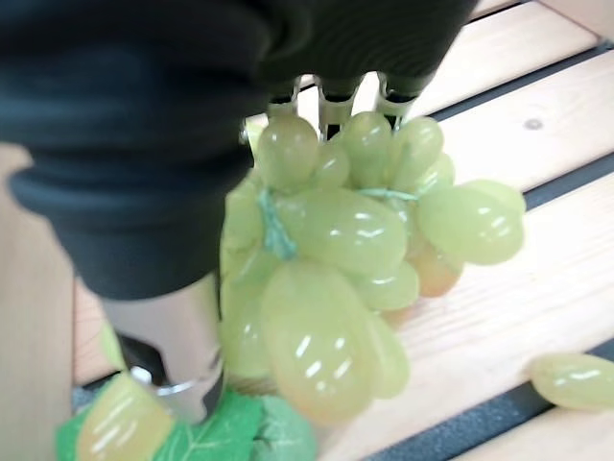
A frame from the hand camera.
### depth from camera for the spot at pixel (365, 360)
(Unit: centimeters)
8.9 centimeters.

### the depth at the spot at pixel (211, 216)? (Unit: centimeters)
6.4 centimeters.

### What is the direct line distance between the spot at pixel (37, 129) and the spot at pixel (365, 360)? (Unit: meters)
0.089 meters.

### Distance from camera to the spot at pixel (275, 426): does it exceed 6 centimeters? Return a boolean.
True

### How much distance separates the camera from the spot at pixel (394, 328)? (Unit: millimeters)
165 millimeters.

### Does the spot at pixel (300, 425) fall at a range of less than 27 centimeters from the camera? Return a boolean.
True

